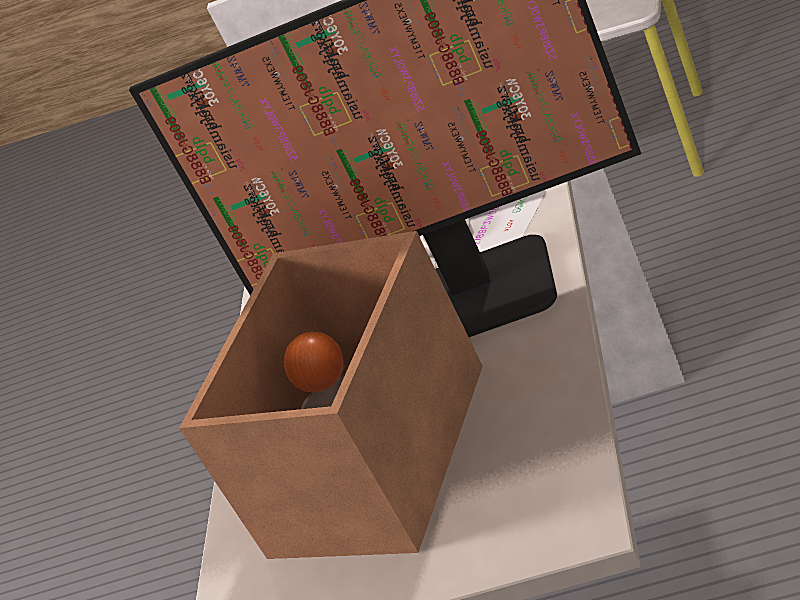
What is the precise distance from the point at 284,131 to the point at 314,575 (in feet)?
1.76

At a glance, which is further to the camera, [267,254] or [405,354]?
[267,254]

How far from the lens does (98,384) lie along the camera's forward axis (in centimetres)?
388.9

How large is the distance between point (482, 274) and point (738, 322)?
1312mm

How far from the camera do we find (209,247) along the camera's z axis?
4238mm

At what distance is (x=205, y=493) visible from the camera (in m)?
3.32

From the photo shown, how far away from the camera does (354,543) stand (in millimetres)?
1595

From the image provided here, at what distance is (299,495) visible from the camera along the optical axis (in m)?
1.56

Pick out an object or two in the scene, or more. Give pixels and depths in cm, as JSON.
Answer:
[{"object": "monitor", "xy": [396, 134], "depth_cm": 175.3}]

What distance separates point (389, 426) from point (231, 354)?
8.39 inches

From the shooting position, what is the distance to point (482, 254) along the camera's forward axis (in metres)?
1.96

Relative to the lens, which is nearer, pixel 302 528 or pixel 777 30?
pixel 302 528

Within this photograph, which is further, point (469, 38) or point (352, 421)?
point (469, 38)

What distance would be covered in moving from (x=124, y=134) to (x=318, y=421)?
3.86 meters

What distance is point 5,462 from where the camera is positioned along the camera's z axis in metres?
3.77

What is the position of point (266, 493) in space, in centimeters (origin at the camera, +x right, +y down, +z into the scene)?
(-14.8, 21.5, 157.9)

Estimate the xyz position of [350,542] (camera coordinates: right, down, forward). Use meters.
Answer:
(-0.056, 0.272, 1.596)

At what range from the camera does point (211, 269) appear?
162.65 inches
